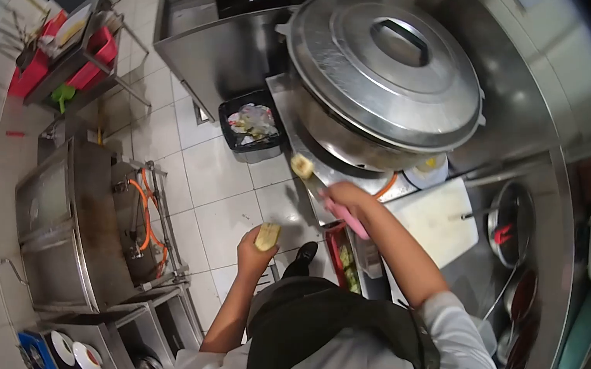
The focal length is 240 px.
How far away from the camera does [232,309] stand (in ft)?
1.32

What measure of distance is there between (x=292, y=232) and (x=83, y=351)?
47.07 inches

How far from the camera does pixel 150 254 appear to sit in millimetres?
1289

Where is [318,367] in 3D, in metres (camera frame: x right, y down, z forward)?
(0.029, 0.180, 0.187)

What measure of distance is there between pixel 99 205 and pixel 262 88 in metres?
0.90

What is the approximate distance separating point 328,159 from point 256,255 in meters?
0.47

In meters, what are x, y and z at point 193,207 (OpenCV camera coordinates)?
(-0.622, 0.136, 1.369)

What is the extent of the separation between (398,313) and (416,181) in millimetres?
647

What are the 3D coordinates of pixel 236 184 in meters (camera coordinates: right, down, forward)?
(-0.350, -0.001, 1.407)

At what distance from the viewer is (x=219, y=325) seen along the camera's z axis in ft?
1.25

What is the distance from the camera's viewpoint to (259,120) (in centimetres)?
114.3

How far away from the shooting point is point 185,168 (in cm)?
140.6

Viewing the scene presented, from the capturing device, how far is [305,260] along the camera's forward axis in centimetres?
129.4

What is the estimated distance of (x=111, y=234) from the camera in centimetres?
71.7

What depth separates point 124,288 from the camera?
26.27 inches

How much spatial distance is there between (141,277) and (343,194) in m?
1.45

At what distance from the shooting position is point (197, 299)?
1.27 m
